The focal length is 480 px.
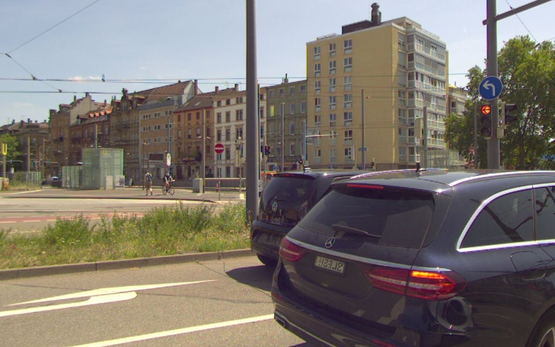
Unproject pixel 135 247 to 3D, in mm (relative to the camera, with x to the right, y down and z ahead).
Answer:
(-2247, 1124, 7643)

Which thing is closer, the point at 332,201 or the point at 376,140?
the point at 332,201

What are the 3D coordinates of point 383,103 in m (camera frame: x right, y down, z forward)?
(15.43, -9.85, 70.50)

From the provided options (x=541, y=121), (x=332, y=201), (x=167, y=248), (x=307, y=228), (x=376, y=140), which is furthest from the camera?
(x=376, y=140)

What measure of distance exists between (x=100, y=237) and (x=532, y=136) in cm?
8005

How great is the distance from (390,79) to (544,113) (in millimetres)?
20427

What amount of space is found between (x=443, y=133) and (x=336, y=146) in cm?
1595

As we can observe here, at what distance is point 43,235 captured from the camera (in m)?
8.43

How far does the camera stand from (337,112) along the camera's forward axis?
75.8 metres

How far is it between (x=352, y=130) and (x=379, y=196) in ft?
235

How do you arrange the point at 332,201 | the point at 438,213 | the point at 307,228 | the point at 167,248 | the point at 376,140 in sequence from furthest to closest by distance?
1. the point at 376,140
2. the point at 167,248
3. the point at 332,201
4. the point at 307,228
5. the point at 438,213

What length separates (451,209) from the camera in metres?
2.97

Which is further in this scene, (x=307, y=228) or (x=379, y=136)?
(x=379, y=136)

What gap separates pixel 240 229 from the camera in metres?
9.00

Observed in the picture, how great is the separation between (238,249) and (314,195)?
464cm

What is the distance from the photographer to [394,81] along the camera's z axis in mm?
71022

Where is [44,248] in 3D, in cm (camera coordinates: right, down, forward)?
(-388, 119, 800)

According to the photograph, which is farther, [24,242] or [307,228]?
[24,242]

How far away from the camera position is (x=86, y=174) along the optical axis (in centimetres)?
5176

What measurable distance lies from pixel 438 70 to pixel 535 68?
21319 millimetres

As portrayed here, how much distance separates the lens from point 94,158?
50488 mm

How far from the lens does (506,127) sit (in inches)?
2746

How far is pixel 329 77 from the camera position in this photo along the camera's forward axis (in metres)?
77.0
